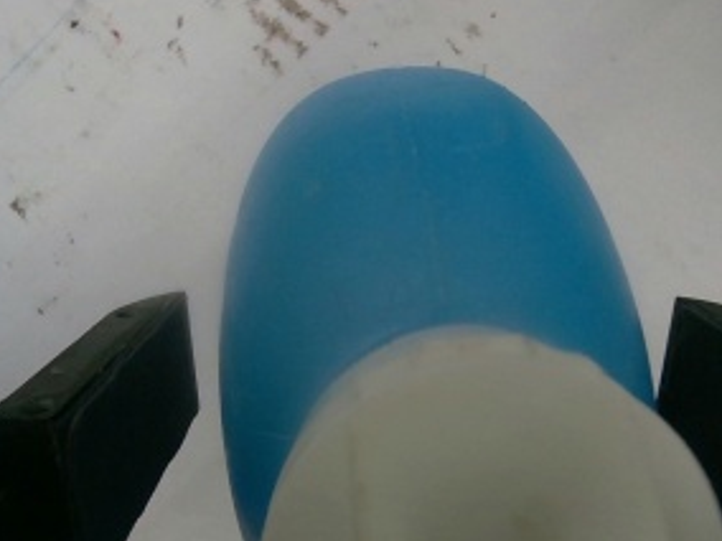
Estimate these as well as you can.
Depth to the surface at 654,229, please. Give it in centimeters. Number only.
22.4

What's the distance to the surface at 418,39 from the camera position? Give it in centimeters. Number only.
22.1

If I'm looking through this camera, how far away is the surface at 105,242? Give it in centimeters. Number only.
22.5

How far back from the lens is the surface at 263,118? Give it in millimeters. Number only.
223

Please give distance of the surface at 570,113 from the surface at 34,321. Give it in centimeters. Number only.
23.4

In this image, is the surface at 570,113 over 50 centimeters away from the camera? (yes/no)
No

